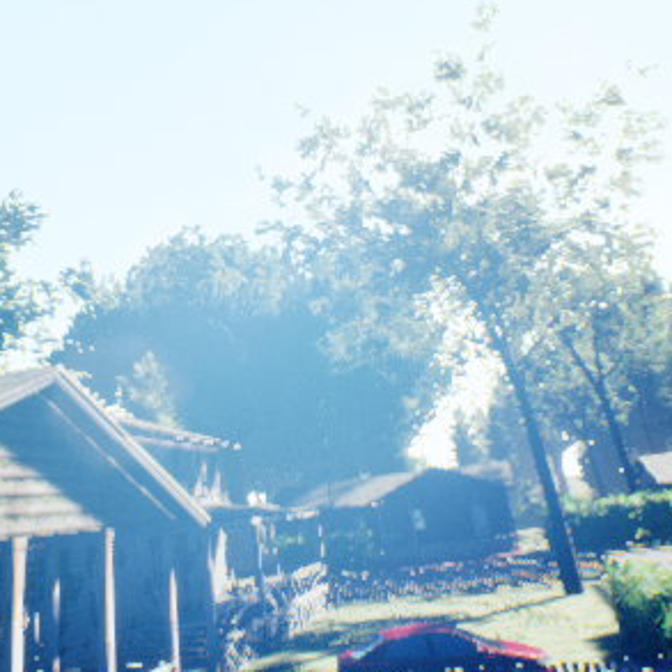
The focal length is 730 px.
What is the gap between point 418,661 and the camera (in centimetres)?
1782

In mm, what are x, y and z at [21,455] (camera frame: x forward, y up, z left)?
(10404, -1620, 4482)

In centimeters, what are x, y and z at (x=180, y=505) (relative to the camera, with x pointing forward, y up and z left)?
(1449, -313, 306)

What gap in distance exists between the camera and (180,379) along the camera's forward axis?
7819 cm

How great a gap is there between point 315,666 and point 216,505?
12.3 metres

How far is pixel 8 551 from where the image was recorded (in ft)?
33.1

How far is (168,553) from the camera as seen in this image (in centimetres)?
1483

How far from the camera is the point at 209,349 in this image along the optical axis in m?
77.1

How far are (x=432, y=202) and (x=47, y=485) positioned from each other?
25495 millimetres

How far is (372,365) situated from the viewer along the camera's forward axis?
80.2 meters

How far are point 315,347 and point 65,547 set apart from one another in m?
56.1

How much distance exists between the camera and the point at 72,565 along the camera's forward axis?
24801mm

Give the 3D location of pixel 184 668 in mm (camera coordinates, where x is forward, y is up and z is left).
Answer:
(26006, -10765, 5202)

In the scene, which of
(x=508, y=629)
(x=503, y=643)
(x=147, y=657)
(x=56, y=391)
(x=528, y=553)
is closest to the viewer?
(x=56, y=391)

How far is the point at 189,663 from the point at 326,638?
16.9ft

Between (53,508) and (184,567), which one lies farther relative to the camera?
(184,567)

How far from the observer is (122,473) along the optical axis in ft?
43.6

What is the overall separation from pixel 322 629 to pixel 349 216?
17.1 meters

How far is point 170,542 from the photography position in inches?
588

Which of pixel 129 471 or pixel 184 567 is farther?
pixel 184 567

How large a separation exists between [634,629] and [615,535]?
31345mm

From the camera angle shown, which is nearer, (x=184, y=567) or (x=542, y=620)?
(x=542, y=620)

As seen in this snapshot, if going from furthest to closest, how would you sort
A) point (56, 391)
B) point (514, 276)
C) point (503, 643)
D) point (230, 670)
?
point (514, 276)
point (230, 670)
point (503, 643)
point (56, 391)
